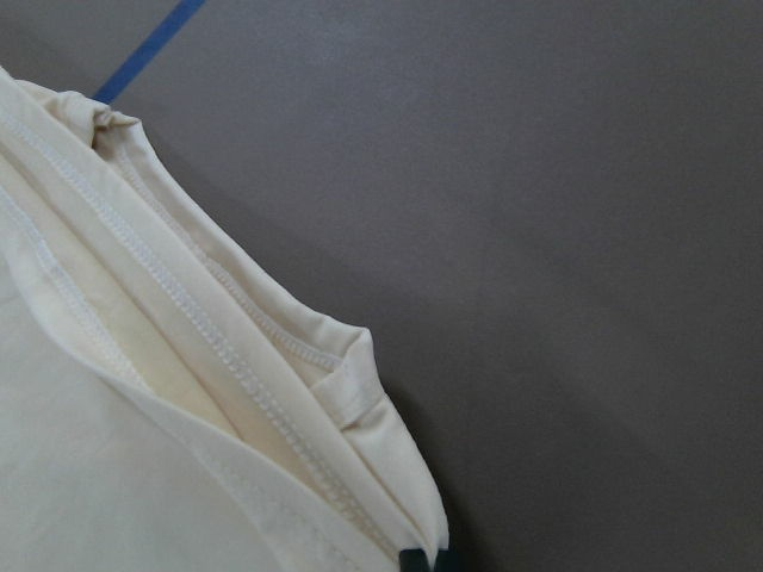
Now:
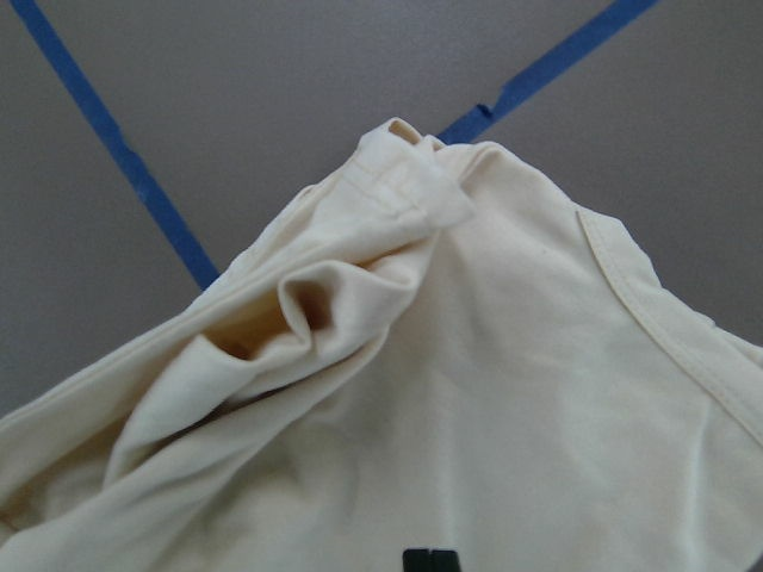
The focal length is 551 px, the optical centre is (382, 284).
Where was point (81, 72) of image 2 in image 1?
out of view
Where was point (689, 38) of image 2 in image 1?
[204, 46]
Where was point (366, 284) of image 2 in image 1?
out of view
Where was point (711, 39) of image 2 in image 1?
[219, 44]
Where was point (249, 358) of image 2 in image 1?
out of view
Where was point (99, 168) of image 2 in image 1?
out of view
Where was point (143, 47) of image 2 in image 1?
out of view
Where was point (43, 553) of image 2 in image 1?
out of view
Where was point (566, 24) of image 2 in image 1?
[119, 53]
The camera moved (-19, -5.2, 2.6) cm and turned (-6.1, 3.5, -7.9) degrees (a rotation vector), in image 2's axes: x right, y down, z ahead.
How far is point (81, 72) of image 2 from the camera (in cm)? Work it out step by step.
Same point in image 1: out of view, so can't triangulate
Depth: about 24.3 cm
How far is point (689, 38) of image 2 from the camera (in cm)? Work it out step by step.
Same point in image 1: (204, 46)
Lens distortion: small
Without the rotation = (204, 46) rotated by (6.1, -3.5, 7.9) degrees = (196, -60)
Parallax in x = 196 - 689 = -493 px
Pixels from centre = 196 - 382 = -186 px
Depth = (focal length * move right - pixels from centre * move ahead) / parallax = (551 * (-19) - (-186) * 2.6) / (-493) = (-10469 - (-483.6)) / (-493) = -9985.4 / (-493) = 20.3 cm
